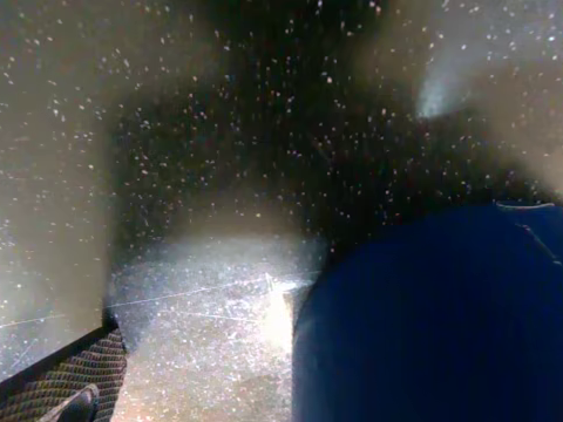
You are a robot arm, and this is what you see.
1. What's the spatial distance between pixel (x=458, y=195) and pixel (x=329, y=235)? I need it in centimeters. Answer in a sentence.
The Euclidean distance from pixel (x=458, y=195) to pixel (x=329, y=235) measures 2.8 cm.
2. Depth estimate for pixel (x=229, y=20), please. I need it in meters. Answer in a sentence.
From the viewpoint of this photo, pixel (x=229, y=20) is 0.064 m away.
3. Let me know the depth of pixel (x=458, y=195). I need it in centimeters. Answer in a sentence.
Pixel (x=458, y=195) lies at roughly 7.8 cm from the camera.
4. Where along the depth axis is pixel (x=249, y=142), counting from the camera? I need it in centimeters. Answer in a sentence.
The range from the camera to pixel (x=249, y=142) is 7.4 cm.
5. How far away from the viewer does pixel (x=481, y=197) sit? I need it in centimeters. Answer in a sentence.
Pixel (x=481, y=197) is at a depth of 7.8 cm.
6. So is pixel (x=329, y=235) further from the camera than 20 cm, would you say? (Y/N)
N
